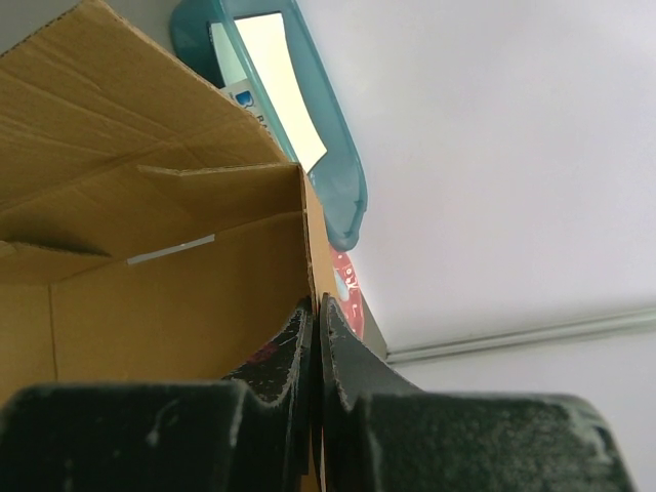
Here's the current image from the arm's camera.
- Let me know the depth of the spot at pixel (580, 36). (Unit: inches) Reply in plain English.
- From where the picture was taken, the spot at pixel (580, 36) is about 20.5 inches away.
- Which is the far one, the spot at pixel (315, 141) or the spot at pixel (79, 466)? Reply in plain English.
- Of the pair the spot at pixel (315, 141) and the spot at pixel (79, 466), the one farther out is the spot at pixel (315, 141).
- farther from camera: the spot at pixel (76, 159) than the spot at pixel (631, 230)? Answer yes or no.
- No.
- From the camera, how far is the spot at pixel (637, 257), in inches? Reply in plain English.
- The spot at pixel (637, 257) lies at roughly 26.2 inches from the camera.
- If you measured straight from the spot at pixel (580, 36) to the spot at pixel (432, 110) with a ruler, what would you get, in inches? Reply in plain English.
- Going straight from the spot at pixel (580, 36) to the spot at pixel (432, 110) covers 8.1 inches.
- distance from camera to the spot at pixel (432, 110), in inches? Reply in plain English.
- The photo places the spot at pixel (432, 110) at a depth of 23.8 inches.
